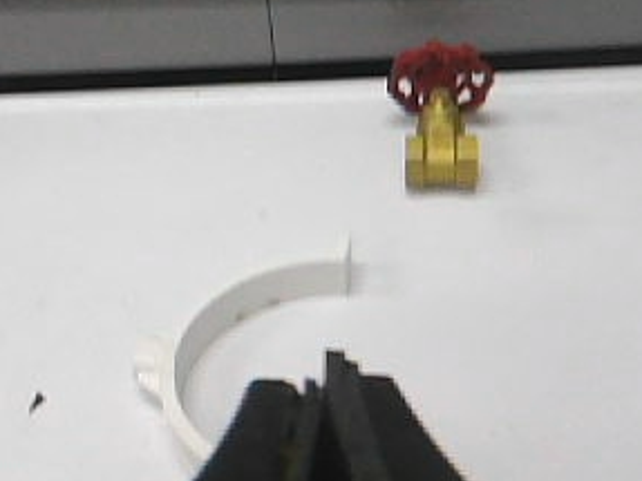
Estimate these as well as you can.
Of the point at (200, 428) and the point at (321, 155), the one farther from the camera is the point at (321, 155).
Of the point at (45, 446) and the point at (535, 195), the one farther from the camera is the point at (535, 195).
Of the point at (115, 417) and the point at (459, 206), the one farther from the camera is the point at (459, 206).
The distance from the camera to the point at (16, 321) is 0.46 meters.
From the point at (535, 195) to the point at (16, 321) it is 0.23 meters.
